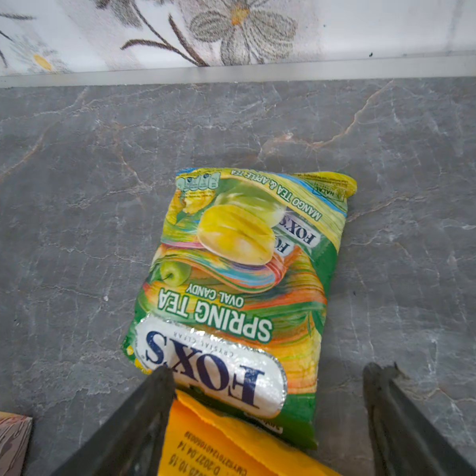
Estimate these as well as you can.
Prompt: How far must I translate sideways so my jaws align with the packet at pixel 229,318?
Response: Left: 0.7 in

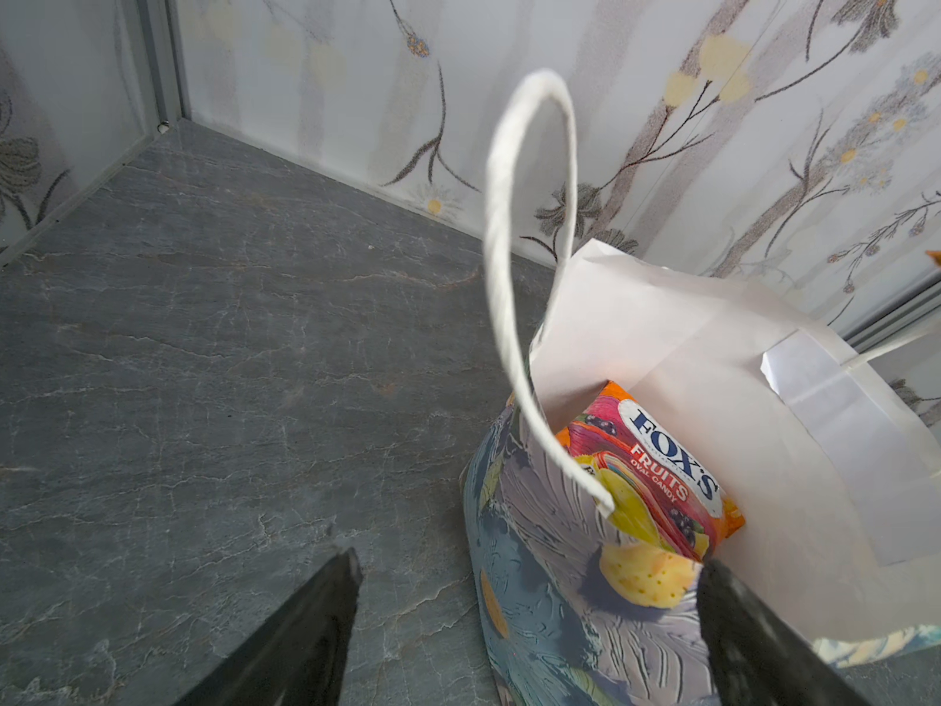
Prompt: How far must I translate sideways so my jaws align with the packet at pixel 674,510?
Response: Right: 3.6 in

